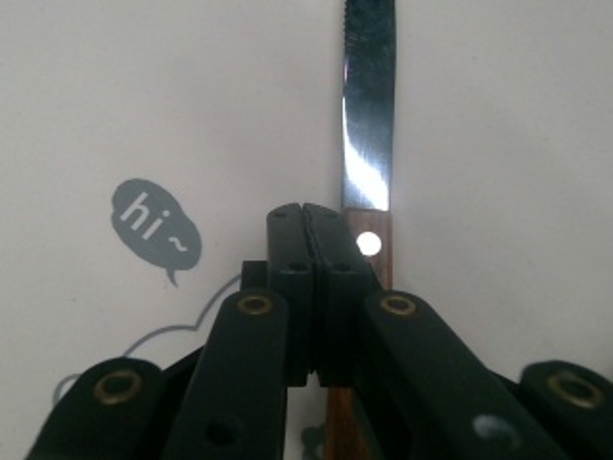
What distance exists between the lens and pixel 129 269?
10.9 centimetres

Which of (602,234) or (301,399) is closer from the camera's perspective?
(301,399)

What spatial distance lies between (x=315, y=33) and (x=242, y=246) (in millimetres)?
70

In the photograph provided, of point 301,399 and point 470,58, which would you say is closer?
point 301,399

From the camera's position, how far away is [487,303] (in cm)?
11.0

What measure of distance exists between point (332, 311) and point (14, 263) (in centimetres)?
9.2

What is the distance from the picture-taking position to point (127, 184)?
115 millimetres

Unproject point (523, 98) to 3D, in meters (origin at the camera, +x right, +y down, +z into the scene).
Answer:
(0.062, -0.038, 0.126)

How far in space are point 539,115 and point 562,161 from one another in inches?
0.58

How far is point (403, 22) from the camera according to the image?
131mm

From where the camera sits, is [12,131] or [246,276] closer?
[246,276]

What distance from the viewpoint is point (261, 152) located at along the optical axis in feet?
0.390

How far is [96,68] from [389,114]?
9.1cm

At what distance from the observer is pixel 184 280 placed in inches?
4.29

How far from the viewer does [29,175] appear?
0.115 metres

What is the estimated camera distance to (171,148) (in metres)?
0.118

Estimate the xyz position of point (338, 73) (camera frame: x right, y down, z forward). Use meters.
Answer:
(0.009, -0.047, 0.126)

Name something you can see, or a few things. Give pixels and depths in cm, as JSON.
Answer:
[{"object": "steel blade", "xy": [366, 123], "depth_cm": 12.2}]
